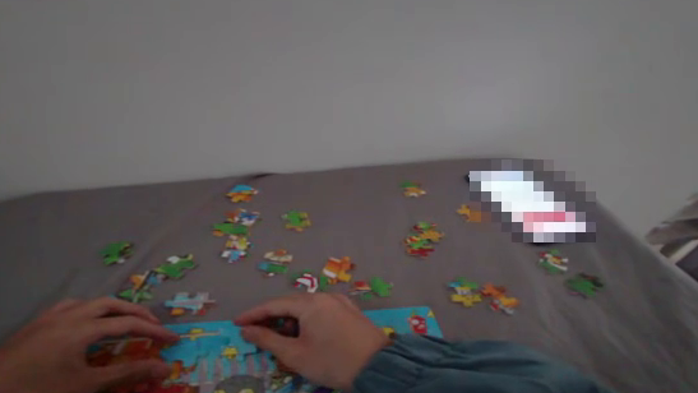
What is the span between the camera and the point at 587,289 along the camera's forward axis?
1.247ft

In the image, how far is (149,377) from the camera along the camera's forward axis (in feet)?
0.88

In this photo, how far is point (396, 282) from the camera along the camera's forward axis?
0.38 meters

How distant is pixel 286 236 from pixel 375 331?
18.9 centimetres

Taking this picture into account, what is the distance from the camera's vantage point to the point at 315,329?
0.26 metres

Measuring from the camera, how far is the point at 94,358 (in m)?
0.29

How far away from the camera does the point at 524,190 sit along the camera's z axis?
52.0 centimetres

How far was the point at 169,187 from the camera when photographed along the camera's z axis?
480mm

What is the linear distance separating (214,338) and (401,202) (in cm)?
28.4

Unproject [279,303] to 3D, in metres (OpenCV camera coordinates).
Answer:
(-0.050, 0.102, 0.280)

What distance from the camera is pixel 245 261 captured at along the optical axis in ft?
1.26

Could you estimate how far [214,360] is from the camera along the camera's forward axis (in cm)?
28.9

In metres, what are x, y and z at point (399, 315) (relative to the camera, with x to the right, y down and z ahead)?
(0.045, 0.138, 0.342)

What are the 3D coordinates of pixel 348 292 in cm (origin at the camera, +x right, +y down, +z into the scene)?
(0.0, 11.8, 36.2)

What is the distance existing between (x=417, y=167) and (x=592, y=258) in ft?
0.86
